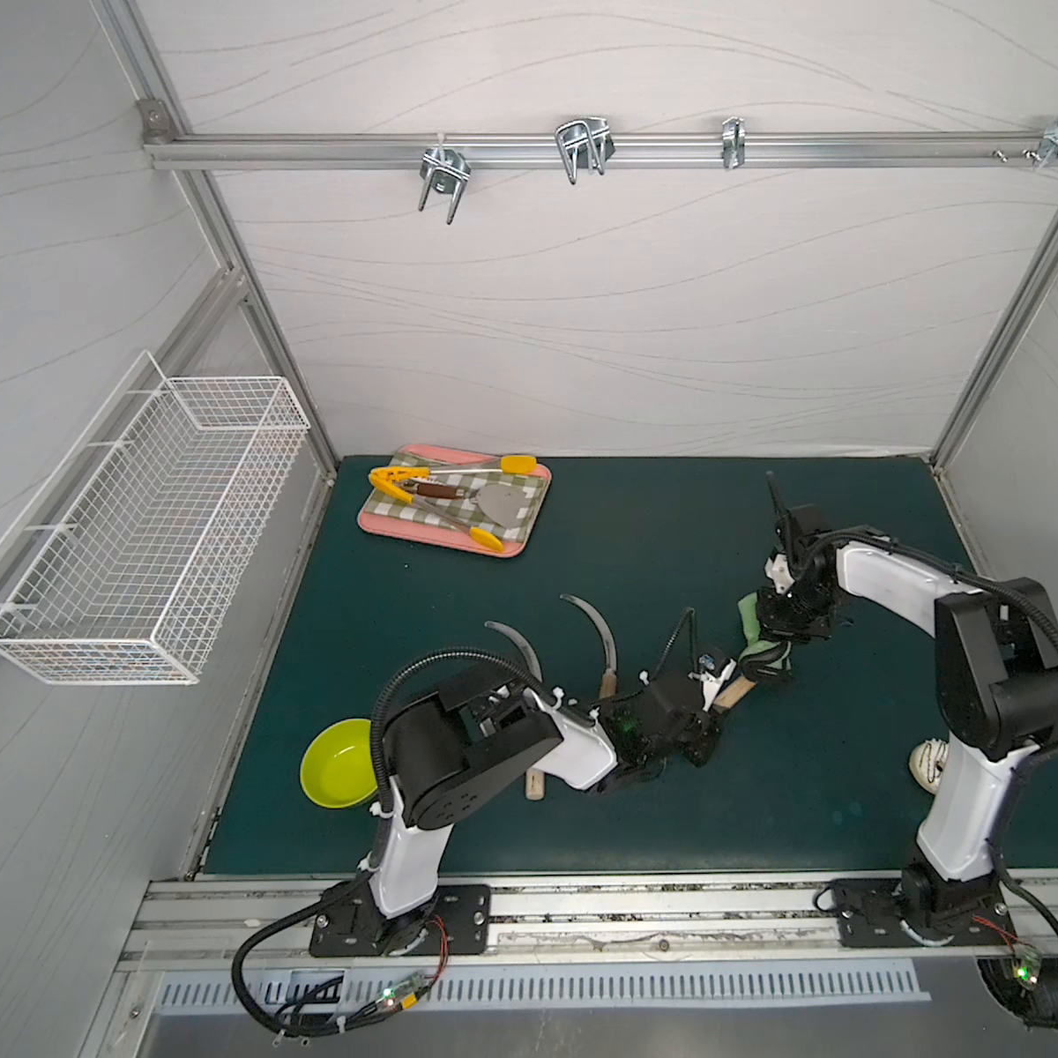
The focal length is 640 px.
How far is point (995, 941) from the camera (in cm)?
73.2
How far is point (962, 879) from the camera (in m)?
0.643
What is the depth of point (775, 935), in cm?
74.3
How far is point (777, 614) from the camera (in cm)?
88.4
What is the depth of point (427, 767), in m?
0.488
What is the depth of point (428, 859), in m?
0.595
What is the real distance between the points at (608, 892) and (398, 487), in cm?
74.1
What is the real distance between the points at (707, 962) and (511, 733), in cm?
43.3
